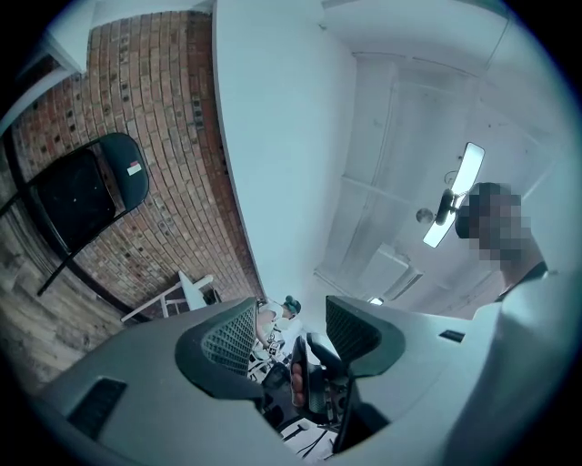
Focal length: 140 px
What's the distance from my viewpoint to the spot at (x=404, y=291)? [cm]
roughly 168.8 centimeters
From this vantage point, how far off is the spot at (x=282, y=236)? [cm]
roughly 158.0 centimeters
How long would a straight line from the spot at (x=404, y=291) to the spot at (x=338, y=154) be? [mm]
roughly 2283 millimeters
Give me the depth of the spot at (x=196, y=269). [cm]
roughly 110.5 centimeters
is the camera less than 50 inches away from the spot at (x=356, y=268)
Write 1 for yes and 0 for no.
0
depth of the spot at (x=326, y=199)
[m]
roughly 1.898 meters
